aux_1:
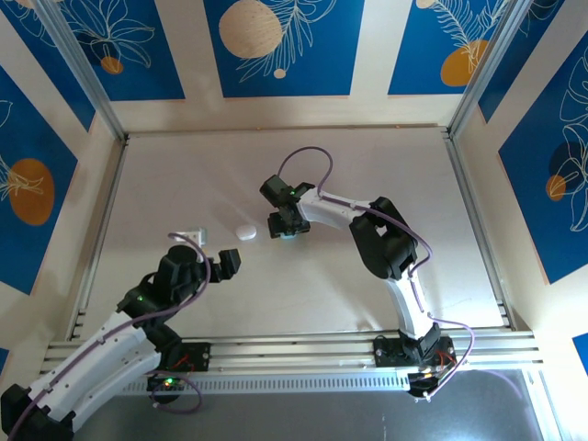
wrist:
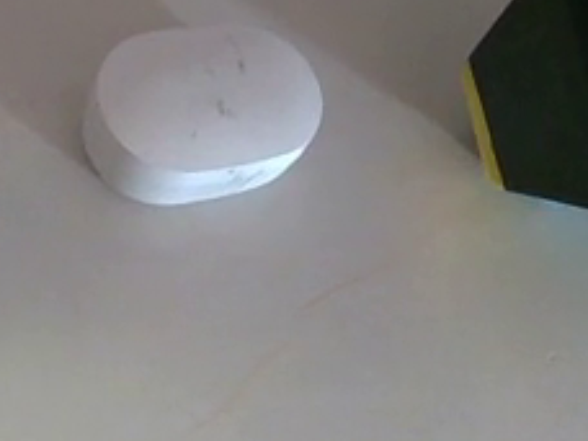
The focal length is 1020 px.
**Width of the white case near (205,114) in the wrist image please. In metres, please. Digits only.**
0.059

